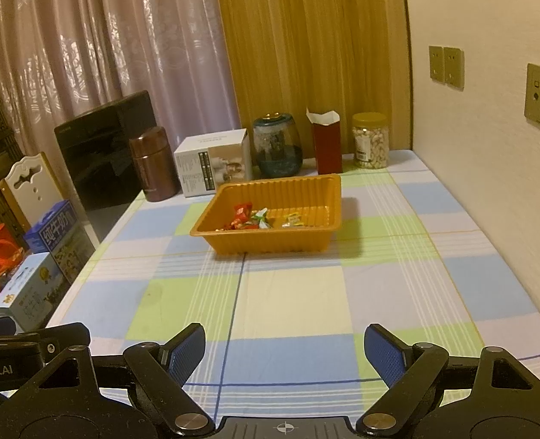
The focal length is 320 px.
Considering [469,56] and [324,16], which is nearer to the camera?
[469,56]

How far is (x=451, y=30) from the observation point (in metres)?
0.51

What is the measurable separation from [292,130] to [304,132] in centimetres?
11.3

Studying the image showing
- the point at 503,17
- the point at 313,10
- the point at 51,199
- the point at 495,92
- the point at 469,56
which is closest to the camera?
the point at 503,17

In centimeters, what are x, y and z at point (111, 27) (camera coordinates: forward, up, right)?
(142.7, 110.9, -89.8)

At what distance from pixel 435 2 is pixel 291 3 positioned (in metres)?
0.38

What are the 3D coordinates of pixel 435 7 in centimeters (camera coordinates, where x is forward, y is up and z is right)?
(54.6, 49.8, 36.7)

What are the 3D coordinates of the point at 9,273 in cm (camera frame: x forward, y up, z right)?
(89.0, -16.7, -97.3)

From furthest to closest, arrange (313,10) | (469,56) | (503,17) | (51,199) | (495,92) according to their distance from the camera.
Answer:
(51,199)
(313,10)
(469,56)
(495,92)
(503,17)

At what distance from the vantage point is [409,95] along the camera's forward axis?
83.8 cm

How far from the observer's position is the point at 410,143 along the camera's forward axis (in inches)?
36.05

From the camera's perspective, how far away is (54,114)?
1666 mm

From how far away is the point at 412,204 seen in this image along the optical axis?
0.66 m

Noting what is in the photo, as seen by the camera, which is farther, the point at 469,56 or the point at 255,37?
the point at 255,37

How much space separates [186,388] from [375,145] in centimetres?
71.5

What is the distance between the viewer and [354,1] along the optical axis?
71.0 centimetres

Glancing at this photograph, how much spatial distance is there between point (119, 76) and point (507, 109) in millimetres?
1836

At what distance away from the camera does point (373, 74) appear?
2.684ft

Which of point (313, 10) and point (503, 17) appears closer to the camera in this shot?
point (503, 17)

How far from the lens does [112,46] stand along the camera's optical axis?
4.882 ft

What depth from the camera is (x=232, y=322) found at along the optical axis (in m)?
0.46

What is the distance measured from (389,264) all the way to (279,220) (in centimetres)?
25.8

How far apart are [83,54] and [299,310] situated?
1.91m
